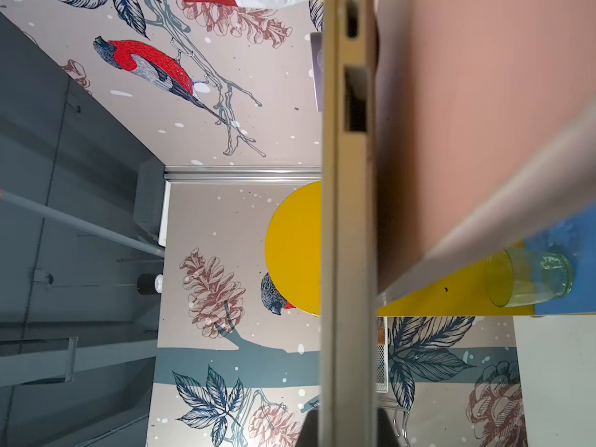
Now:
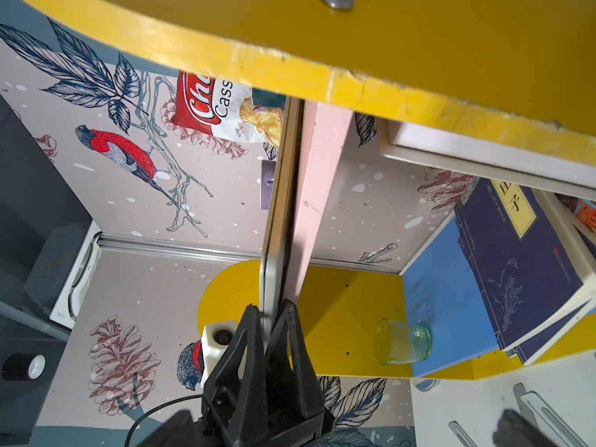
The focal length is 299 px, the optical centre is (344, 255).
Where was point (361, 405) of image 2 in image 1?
[450, 326]
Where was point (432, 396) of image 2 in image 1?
[544, 321]
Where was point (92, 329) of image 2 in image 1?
[180, 263]
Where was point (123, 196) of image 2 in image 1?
[171, 121]
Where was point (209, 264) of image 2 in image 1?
[273, 186]
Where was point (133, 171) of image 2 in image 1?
[170, 88]
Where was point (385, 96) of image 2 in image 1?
out of view
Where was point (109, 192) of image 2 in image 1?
[156, 120]
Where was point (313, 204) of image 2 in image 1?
moved
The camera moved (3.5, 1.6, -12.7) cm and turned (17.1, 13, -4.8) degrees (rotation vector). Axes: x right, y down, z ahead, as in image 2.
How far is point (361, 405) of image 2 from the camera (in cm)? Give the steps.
In image 1: (450, 326)
Lens distortion: small, but non-square pixels can throw off triangulation
Estimated depth ≈ 90.1 cm
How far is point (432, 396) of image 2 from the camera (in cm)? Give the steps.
In image 1: (544, 321)
Lens distortion: small, but non-square pixels can throw off triangulation
Estimated depth ≈ 75.9 cm
